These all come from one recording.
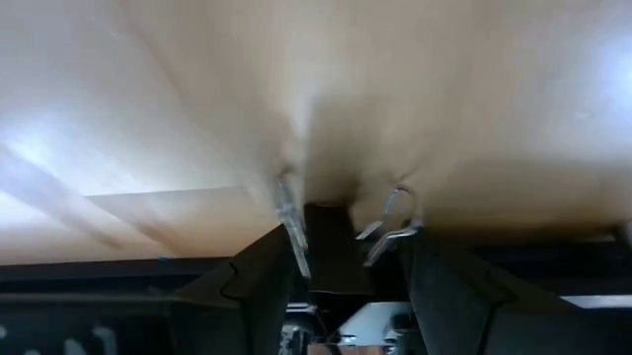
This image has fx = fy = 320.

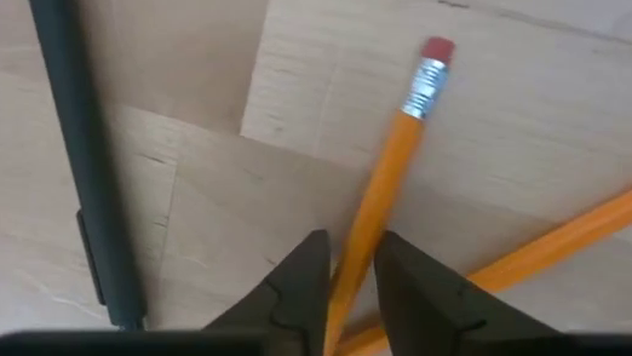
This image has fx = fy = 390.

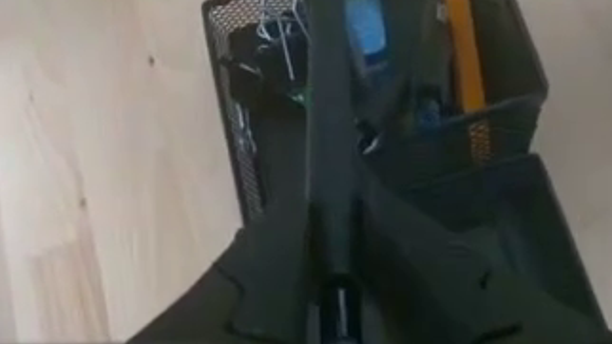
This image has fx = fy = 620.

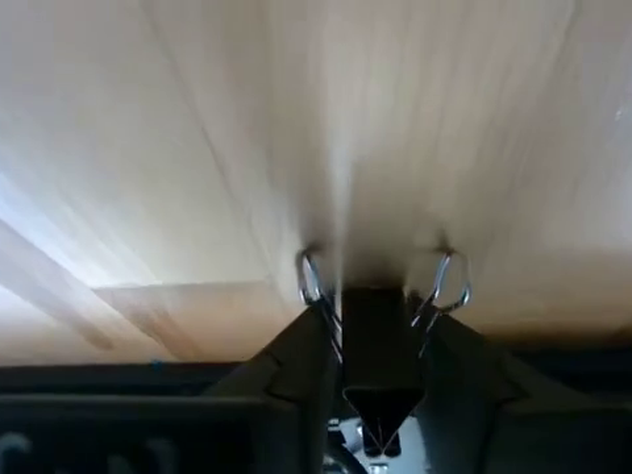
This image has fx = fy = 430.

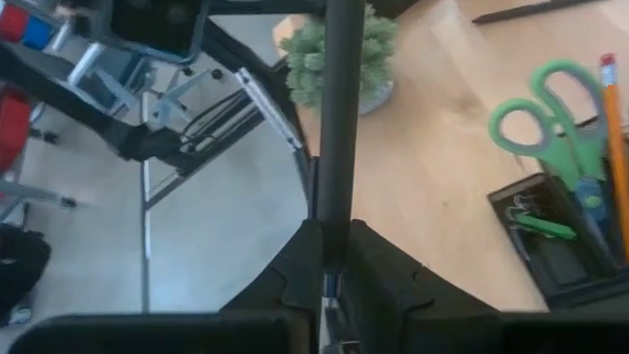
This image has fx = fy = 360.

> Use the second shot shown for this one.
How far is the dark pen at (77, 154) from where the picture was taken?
4.1 inches.
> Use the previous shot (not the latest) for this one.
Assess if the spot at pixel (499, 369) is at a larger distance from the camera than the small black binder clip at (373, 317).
No
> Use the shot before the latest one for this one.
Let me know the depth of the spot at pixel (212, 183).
The camera is 2.8 inches from the spot at pixel (212, 183).
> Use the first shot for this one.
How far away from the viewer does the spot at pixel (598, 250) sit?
Looks like 4.3 inches.
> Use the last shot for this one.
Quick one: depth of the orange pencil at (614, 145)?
It's 10.2 inches away.
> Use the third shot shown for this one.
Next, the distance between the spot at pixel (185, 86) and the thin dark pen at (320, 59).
6.7 inches or so.
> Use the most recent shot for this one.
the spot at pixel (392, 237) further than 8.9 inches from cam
Yes
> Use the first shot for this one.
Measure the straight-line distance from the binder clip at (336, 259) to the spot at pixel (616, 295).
Close to 3.5 inches.
